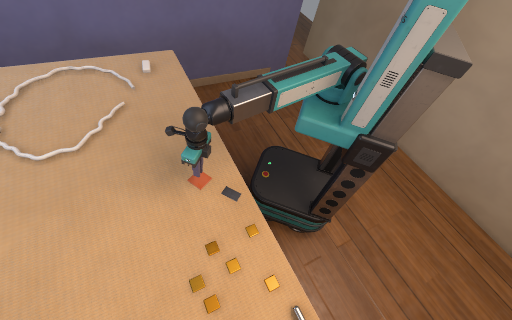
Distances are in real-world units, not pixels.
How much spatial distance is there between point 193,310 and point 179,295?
2.33 inches

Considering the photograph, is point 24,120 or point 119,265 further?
point 24,120

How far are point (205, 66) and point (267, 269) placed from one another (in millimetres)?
2020

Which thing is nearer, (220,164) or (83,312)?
(83,312)

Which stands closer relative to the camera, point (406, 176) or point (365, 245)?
point (365, 245)

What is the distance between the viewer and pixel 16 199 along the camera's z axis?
0.813 meters

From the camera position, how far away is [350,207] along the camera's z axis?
6.106ft

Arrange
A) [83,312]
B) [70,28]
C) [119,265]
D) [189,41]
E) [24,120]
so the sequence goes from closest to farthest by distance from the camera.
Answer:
[83,312] → [119,265] → [24,120] → [70,28] → [189,41]

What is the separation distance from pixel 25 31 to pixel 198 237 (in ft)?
5.847

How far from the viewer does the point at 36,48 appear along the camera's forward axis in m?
1.621

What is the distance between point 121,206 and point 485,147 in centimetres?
232.8

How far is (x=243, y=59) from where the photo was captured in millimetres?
2452

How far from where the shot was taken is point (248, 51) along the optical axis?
7.897ft

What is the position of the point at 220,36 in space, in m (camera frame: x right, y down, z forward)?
(-0.312, -1.086, 2.153)

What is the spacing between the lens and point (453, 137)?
193.0 centimetres

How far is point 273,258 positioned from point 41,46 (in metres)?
2.003

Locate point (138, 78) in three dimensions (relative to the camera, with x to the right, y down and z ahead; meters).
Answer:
(-0.613, -0.425, 1.277)

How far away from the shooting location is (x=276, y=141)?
2.155 meters

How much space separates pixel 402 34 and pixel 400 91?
17.9cm

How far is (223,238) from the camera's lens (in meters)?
0.844

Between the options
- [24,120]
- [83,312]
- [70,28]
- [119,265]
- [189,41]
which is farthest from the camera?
[189,41]

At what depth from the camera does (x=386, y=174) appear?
2125mm

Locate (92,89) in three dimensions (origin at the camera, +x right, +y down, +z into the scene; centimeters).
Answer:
(-78.6, -33.9, 117.6)
